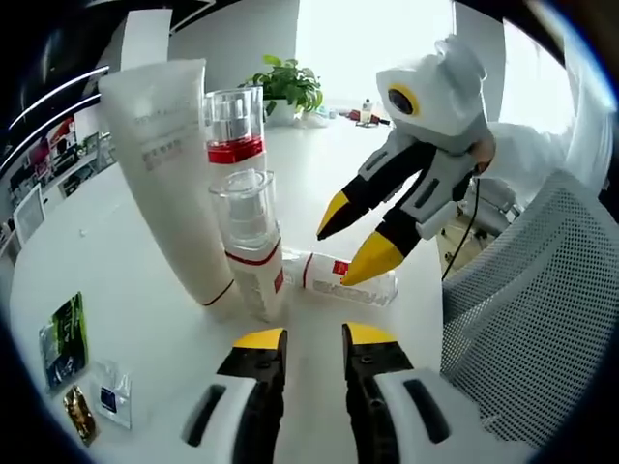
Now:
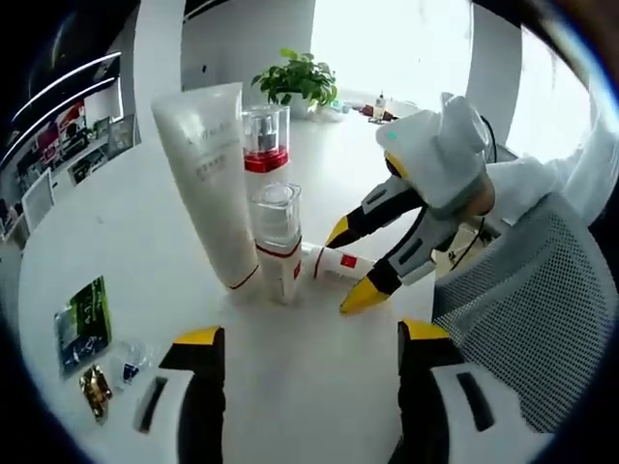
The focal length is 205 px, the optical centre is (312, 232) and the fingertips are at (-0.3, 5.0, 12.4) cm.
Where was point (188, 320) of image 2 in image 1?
[164, 340]
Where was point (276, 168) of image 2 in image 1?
[247, 158]
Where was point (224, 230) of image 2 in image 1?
[185, 233]
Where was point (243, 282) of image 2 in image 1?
[216, 299]
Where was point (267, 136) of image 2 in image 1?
[237, 121]
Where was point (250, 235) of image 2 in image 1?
[218, 242]
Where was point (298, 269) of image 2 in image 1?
[280, 279]
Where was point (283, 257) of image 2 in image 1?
[259, 264]
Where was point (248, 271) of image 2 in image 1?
[221, 285]
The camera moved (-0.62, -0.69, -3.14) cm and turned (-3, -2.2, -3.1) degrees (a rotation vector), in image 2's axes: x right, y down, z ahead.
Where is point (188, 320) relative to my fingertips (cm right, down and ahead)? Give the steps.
In image 1: (164, 340)
Lens distortion: too large to triangulate
Estimated depth ≈ 16.5 cm
Right of the camera ≈ -12.7 cm
Down from the camera ≈ 9.0 cm
Offset = (right, down, depth) - fingertips = (-12.7, 9.0, 16.5) - (-0.3, 5.0, 12.4) = (-12.4, 4.0, 4.1) cm
Would the fingertips close on that exact spot? no
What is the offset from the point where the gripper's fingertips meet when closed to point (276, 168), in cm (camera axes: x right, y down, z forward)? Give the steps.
In image 1: (247, 158)
Lens distortion: too large to triangulate
Estimated depth ≈ 15.3 cm
Right of the camera ≈ -2.9 cm
Down from the camera ≈ -5.0 cm
Offset = (right, down, depth) - fingertips = (-2.9, -5.0, 15.3) - (-0.3, 5.0, 12.4) = (-2.6, -10.0, 2.9) cm
Would the fingertips close on that exact spot? no
